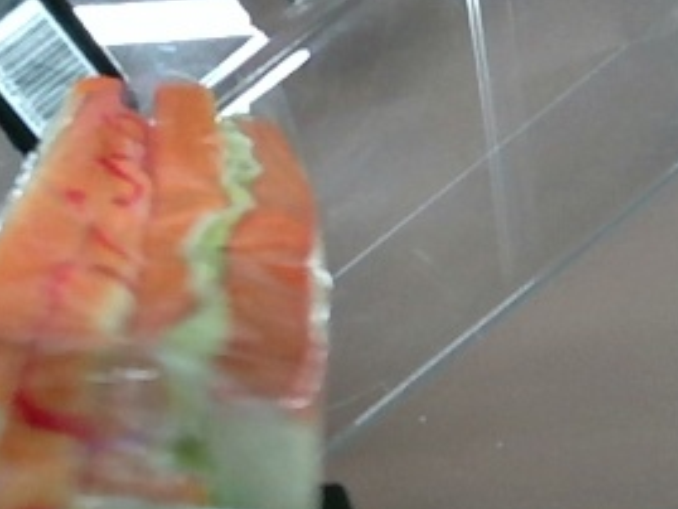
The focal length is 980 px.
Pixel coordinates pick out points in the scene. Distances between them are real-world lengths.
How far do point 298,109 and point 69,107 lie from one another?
181 mm

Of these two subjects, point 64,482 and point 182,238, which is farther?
point 182,238

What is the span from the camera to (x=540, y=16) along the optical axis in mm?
372

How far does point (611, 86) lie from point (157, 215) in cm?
27.4

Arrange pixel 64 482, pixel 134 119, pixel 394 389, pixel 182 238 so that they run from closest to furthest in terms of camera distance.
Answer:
pixel 64 482 < pixel 182 238 < pixel 134 119 < pixel 394 389

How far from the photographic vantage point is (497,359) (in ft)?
1.234

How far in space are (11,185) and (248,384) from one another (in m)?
0.258

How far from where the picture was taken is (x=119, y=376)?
0.348ft

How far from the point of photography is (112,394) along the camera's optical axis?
105mm

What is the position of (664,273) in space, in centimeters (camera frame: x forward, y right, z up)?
(38.6, 11.9, -0.6)

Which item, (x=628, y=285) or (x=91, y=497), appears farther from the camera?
(x=628, y=285)

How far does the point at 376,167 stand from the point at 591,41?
93 mm

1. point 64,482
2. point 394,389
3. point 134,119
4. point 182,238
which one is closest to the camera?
point 64,482

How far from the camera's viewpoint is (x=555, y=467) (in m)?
0.382

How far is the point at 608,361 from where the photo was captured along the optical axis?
38.4cm

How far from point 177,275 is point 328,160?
23.7cm

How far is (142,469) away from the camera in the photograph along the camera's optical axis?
106mm

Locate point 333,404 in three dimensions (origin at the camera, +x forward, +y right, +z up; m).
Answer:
(0.364, -0.003, -0.054)

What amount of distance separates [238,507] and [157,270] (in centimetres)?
3.4

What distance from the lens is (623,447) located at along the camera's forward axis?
386 mm

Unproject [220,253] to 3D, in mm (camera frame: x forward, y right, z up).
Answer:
(135, -17, 0)

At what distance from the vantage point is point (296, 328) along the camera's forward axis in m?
0.121
